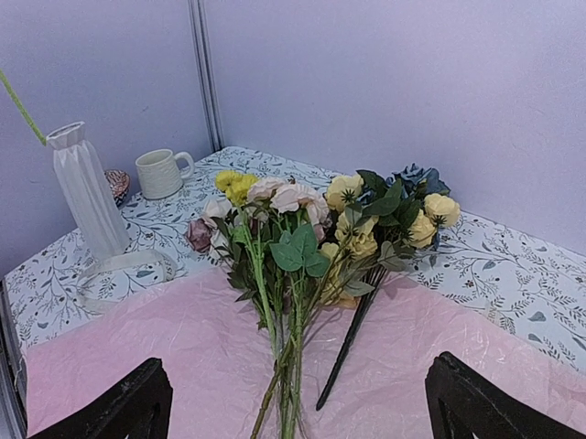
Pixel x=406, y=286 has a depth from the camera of 16 inches.
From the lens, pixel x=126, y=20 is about 22 inches away.
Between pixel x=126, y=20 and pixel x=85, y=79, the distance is 7 inches.
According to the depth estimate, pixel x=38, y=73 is 18 inches from the camera.
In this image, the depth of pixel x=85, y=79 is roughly 22 inches.
